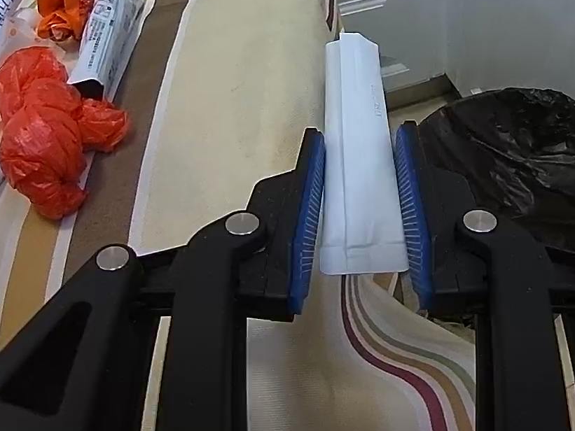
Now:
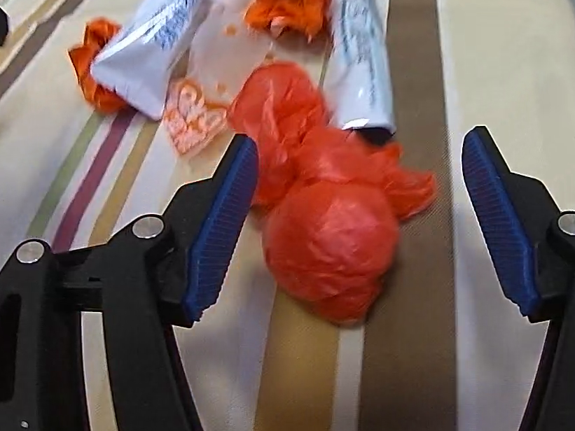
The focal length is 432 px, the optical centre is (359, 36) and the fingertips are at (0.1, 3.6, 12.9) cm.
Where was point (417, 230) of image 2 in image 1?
[120, 157]
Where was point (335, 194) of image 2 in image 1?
[31, 114]
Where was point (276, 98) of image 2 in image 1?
[24, 70]
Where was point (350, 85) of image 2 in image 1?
[80, 58]
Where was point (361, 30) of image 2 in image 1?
[102, 20]
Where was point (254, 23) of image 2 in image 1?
[41, 31]
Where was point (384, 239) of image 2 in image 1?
[54, 137]
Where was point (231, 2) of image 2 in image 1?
[29, 19]
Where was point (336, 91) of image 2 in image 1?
[74, 64]
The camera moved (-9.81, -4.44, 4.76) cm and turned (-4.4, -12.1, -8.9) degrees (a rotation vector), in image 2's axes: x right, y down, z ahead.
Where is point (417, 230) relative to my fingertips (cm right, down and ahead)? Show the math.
Same point in image 1: (120, 157)
Lens distortion: too large to triangulate
Depth by eye ≈ 14.6 cm
Right of the camera ≈ 2.2 cm
Down from the camera ≈ 7.1 cm
From the fingertips = (right, down, depth) - fingertips = (2.2, 7.1, 14.6) - (0.1, 3.6, 12.9) = (2.1, 3.5, 1.7) cm
Between the fingers? no
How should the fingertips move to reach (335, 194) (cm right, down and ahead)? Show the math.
Same point in image 1: (31, 114)
Lens distortion: too large to triangulate
Depth by eye ≈ 11.5 cm
Right of the camera ≈ -0.7 cm
Down from the camera ≈ 4.4 cm
From the fingertips = (right, down, depth) - fingertips = (-0.7, 4.4, 11.5) - (0.1, 3.6, 12.9) = (-0.8, 0.8, -1.4) cm
Between the fingers? yes
